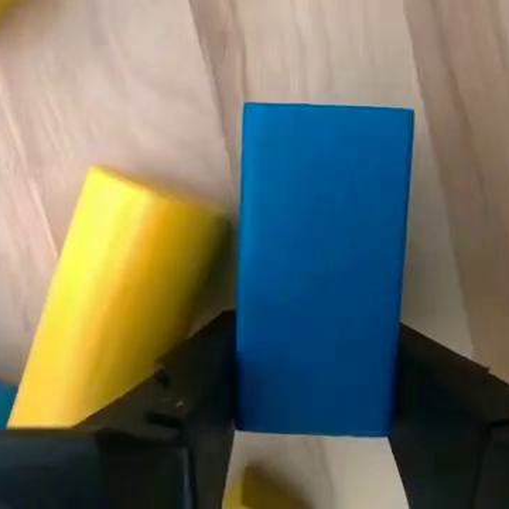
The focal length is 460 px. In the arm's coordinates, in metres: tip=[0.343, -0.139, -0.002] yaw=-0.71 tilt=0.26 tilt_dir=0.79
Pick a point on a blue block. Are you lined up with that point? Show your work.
Blue block: at (323, 262)
Going straight down, the gripper lands at: (313, 338)
Gap right in the picture ≈ -0.001 m
Gap up in the picture ≈ 0.021 m
Picture right, in the arm's axes = (cos(yaw), sin(yaw)) = (cos(-0.71), sin(-0.71)) = (0.758, -0.652)
Picture up, in the arm's axes = (-sin(yaw), cos(yaw)) = (0.652, 0.758)
Move = gap right × picture right + gap up × picture up = -0.001 × (0.758, -0.652) + 0.021 × (0.652, 0.758) = (0.013, 0.017) m
Goal = tip + move = (0.343, -0.139) + (0.013, 0.017) = (0.356, -0.122) m
Length of the move = √(0.013² + 0.017²) = 0.021 m
Lined up (within 0.02 m)? 0.021 ≥ 0.02, so no
